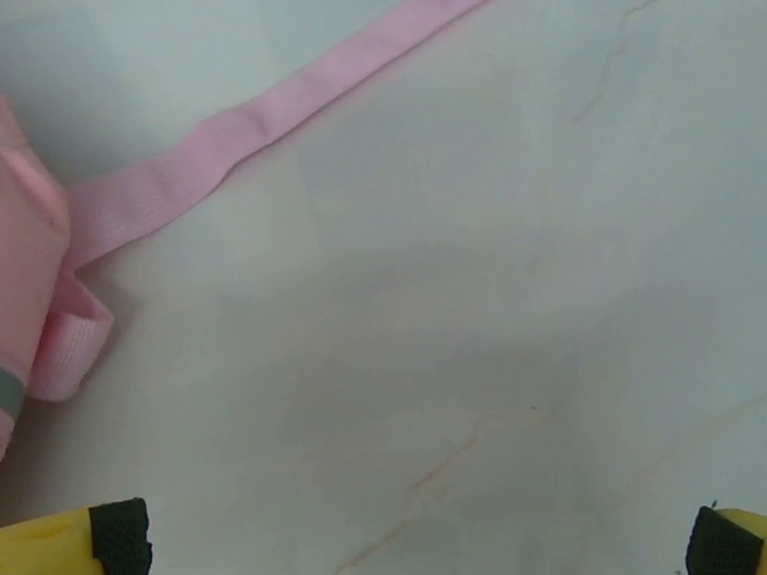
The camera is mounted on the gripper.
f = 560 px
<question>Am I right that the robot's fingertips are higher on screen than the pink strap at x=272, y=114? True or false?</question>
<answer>false</answer>
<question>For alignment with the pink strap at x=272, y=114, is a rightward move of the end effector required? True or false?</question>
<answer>false</answer>
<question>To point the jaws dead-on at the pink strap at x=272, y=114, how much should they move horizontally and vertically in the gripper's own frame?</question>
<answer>left by 55 millimetres and up by 54 millimetres</answer>
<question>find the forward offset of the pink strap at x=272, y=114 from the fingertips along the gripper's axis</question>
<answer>around 155 millimetres</answer>
